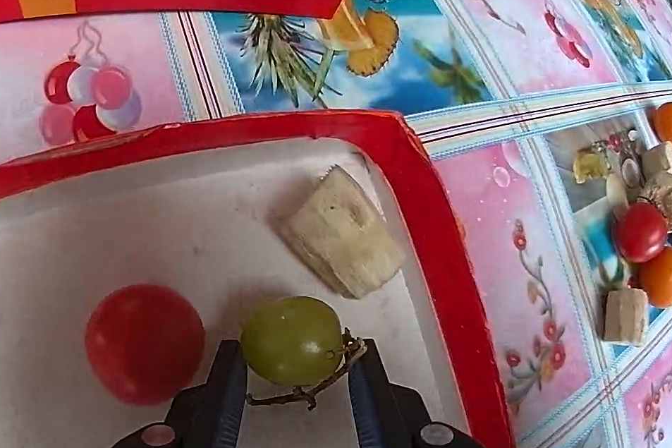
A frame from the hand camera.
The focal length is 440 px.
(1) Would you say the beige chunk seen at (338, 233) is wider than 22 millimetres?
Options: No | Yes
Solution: Yes
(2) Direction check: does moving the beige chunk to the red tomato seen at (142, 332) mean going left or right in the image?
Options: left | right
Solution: left
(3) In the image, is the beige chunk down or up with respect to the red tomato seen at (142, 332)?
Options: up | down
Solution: up
